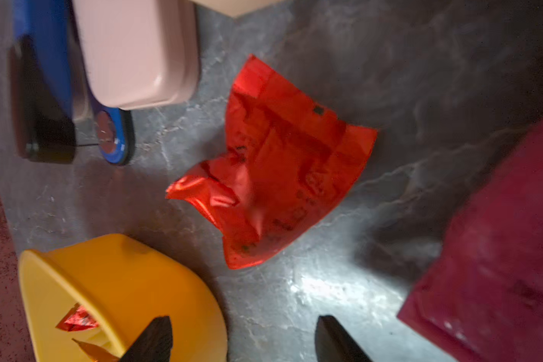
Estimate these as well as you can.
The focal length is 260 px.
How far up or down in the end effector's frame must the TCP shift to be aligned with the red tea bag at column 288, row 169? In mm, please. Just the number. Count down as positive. -53
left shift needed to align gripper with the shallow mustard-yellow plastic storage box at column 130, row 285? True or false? True
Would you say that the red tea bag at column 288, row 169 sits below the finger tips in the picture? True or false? False
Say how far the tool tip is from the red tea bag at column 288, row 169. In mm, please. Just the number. 60
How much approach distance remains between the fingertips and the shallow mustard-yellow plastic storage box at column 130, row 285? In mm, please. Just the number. 41
